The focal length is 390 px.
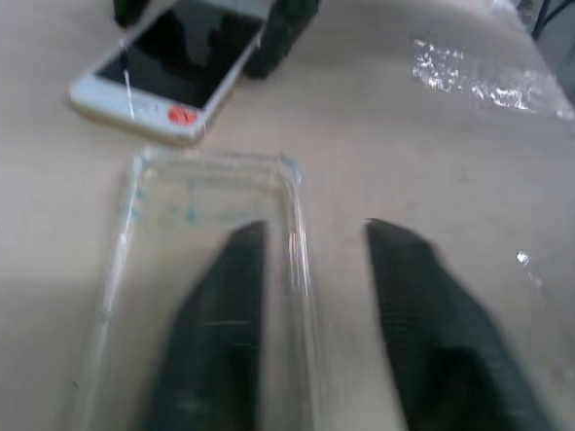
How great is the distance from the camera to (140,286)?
11.0 centimetres

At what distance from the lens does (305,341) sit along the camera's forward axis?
10.7 centimetres

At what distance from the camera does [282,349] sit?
105 mm

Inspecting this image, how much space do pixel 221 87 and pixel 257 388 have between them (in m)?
0.131

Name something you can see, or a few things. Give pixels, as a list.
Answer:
- clear plastic phone case (165,267)

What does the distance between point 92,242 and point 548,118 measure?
0.221 m

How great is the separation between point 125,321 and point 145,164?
0.059 m

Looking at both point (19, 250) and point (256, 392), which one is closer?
point (256, 392)

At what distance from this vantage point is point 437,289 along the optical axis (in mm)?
70

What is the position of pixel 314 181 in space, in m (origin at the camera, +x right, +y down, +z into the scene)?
(0.010, -0.013, 0.146)

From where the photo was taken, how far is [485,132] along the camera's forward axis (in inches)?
7.15

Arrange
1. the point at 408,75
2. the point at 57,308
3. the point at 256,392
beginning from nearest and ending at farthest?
the point at 256,392 < the point at 57,308 < the point at 408,75

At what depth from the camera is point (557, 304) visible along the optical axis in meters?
0.130

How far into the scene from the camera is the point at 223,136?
153 mm

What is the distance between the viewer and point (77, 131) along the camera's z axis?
14.3 cm

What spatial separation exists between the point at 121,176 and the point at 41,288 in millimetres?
46

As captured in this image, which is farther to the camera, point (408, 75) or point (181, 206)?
point (408, 75)

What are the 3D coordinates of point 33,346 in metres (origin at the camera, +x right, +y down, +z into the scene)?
(-0.065, 0.034, 0.096)
